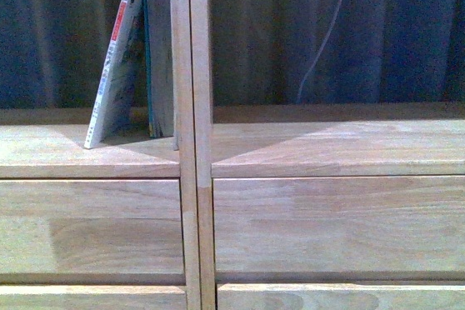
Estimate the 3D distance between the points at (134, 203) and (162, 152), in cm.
7.3
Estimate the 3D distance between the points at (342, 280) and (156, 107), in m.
0.344
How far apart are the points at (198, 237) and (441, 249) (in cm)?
29.7
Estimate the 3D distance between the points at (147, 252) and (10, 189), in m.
0.190
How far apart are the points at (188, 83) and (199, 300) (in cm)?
29.5
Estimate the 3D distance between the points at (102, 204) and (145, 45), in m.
0.219
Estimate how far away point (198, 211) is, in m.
0.404
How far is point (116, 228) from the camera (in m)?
0.403
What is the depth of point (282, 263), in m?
0.430
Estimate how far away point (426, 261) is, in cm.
40.9
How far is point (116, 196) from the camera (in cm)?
41.3
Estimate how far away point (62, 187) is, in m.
0.399
